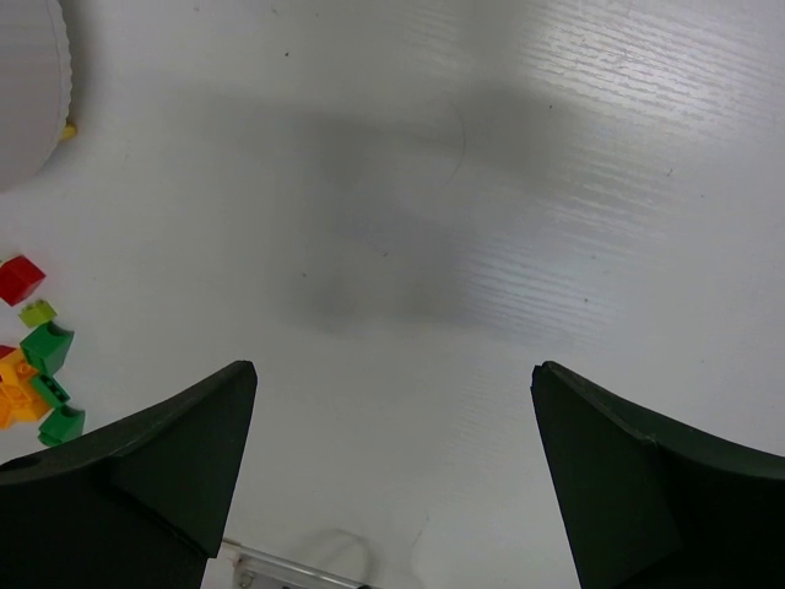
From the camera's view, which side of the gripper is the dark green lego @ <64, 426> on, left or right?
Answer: left
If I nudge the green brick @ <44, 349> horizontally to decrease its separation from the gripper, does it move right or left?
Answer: right
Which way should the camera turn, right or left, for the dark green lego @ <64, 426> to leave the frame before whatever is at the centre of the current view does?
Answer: right
